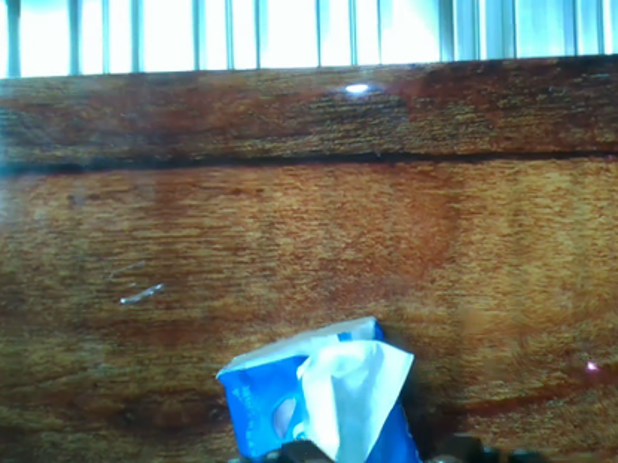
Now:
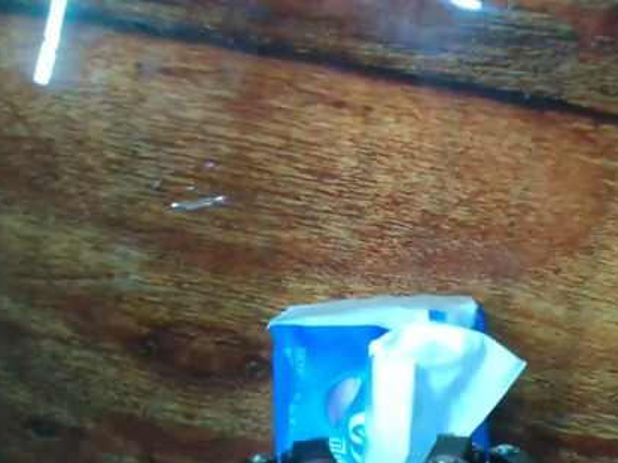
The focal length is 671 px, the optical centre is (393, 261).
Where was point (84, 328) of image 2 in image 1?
[72, 416]
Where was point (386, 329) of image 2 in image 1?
[306, 356]
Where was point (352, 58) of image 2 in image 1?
[239, 155]
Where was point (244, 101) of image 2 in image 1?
[161, 206]
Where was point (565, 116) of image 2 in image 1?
[410, 164]
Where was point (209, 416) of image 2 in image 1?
[188, 461]
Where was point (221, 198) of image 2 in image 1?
[159, 286]
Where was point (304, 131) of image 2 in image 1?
[214, 219]
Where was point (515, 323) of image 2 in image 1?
[411, 329]
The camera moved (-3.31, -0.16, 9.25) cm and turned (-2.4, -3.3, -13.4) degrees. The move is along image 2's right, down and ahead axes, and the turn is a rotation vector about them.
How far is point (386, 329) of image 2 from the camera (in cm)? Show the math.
In image 1: (306, 356)
Lens distortion: small
With the camera's turn undone = (306, 356) rotated by (2.4, 3.3, 13.4) degrees = (329, 309)
Shift in x = 329 - 386 = -57 px
Pixels from centre = 329 - 393 = -64 px
Depth = (focal length · move right - pixels from centre · move ahead) / shift = (671 · (-3.31) - (-64) · 9.25) / (-57) = (-2221.01 - (-592)) / (-57) = -1629.01 / (-57) = 28.6 cm
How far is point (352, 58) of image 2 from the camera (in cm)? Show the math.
In image 1: (239, 155)
Lens distortion: small
With the camera's turn undone = (239, 155) rotated by (2.4, 3.3, 13.4) degrees = (310, 99)
Shift in x = 310 - 352 = -42 px
Pixels from centre = 310 - 393 = -83 px
Depth = (focal length · move right - pixels from centre · move ahead) / shift = (671 · (-3.31) - (-83) · 9.25) / (-42) = (-2221.01 - (-767.75)) / (-42) = -1453.26 / (-42) = 34.6 cm
